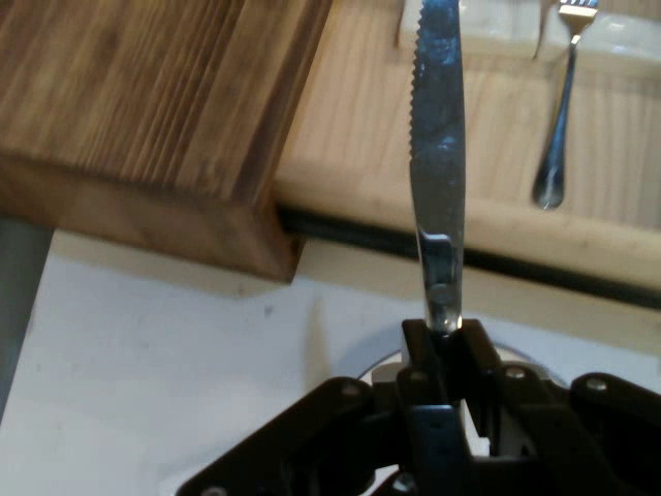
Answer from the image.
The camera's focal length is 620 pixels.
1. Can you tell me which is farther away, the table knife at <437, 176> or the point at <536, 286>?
The point at <536, 286>
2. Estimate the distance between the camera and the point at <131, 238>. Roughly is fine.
47 cm
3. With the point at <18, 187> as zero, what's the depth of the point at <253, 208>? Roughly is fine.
-8 cm
